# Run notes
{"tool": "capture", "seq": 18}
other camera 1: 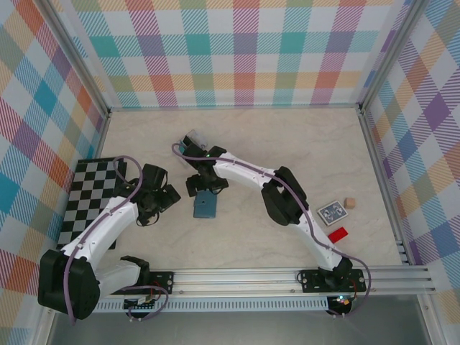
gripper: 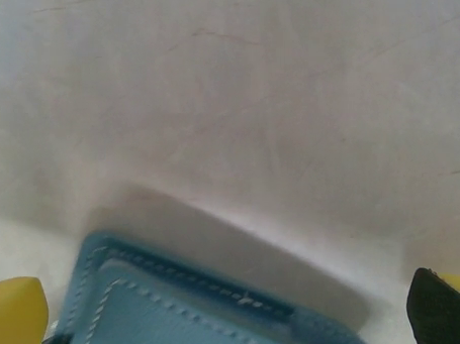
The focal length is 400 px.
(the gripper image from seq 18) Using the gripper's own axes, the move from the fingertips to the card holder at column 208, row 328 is 5 millimetres to the left, 7 millimetres down and 3 millimetres back.
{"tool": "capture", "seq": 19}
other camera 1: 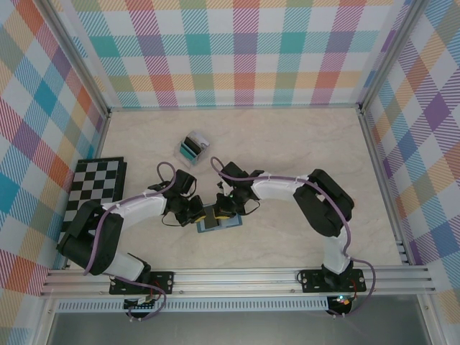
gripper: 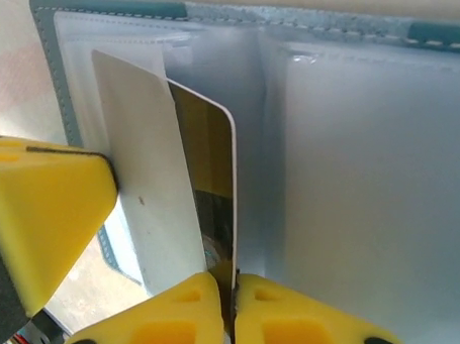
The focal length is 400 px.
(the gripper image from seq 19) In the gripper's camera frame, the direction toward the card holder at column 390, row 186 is up.
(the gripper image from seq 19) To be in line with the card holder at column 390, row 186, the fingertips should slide 29 millimetres to the right.
